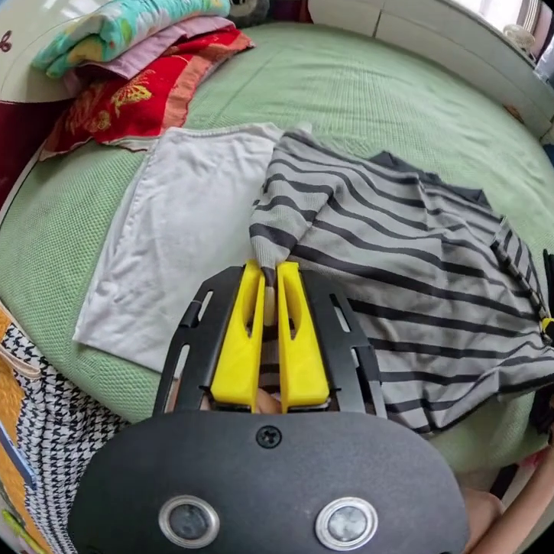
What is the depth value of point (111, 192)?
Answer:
Around 32.3 cm
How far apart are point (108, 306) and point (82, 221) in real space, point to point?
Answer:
Around 20.0 cm
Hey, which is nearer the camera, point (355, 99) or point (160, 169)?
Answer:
Point (160, 169)
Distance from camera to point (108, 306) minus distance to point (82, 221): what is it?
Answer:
Around -4.5 cm
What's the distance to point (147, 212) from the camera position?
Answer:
Around 29.0 cm
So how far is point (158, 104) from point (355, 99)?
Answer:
Around 46.4 cm
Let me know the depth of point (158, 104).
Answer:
Around 34.1 cm
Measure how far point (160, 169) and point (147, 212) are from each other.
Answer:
Around 8.7 cm
